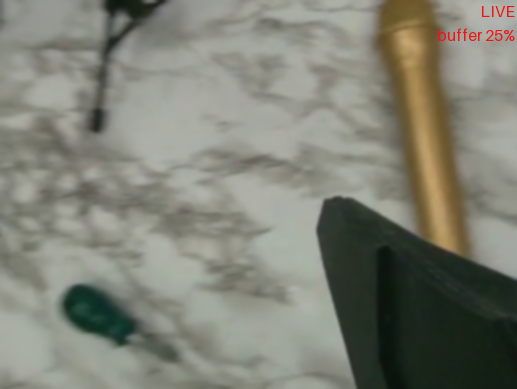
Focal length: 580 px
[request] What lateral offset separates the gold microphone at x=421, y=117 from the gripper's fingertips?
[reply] About 171 mm to the right.
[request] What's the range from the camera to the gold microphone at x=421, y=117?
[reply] 389 mm or so.
